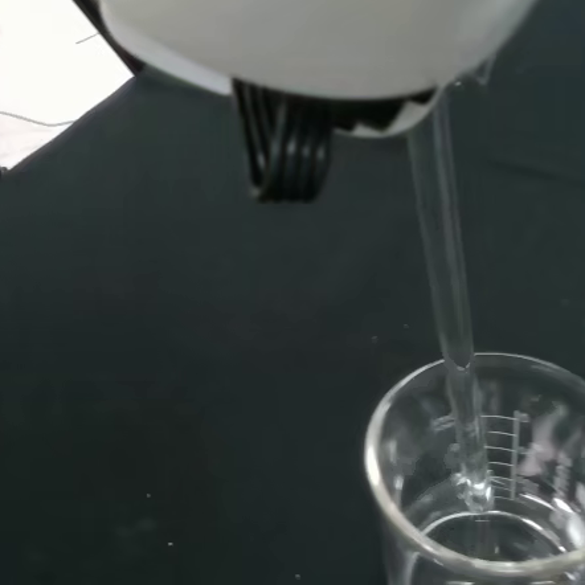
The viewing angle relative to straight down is 45°.
